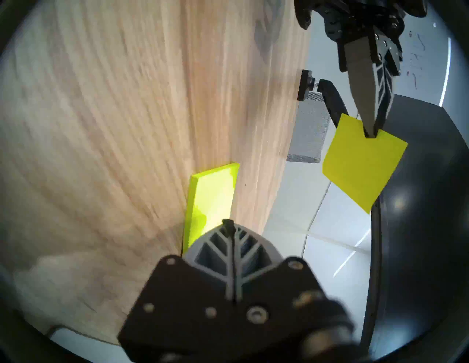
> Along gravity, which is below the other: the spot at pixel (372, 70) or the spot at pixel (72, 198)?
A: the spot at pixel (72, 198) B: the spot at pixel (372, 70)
A
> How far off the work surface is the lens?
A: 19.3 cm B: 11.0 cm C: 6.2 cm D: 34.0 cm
C
